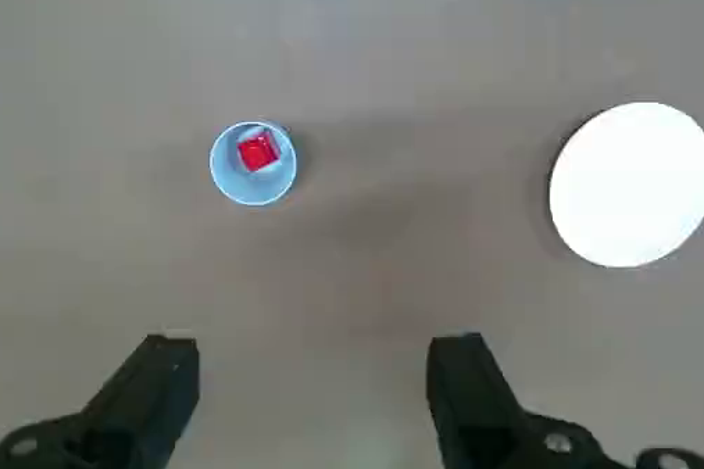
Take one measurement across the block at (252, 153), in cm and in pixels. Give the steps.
True size ≈ 3.4 cm
Edges: (241, 159), (274, 144)
Apparent size = sqrt((274 - 241)^2 + (159 - 144)^2) = 36 px
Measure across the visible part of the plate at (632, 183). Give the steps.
True size ≈ 18.4 cm
Edges: (632, 103), (632, 267)
Apparent size = 267 - 103 = 164 px
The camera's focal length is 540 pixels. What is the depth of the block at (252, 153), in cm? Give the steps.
Distance from the camera = focal length * true size / apparent size = 540 * 3.4 / 36 = 51.0 cm
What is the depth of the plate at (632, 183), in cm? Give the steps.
Distance from the camera = focal length * true size / apparent size = 540 * 18.4 / 164 = 60.6 cm
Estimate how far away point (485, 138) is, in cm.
57.0
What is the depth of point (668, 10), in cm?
54.9
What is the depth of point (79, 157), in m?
0.55
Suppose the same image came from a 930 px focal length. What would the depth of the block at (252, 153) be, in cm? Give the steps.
Distance from the camera = focal length * true size / apparent size = 930 * 3.4 / 36 = 87.8 cm
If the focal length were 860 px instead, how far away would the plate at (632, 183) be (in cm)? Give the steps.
Distance from the camera = focal length * true size / apparent size = 860 * 18.4 / 164 = 96.5 cm
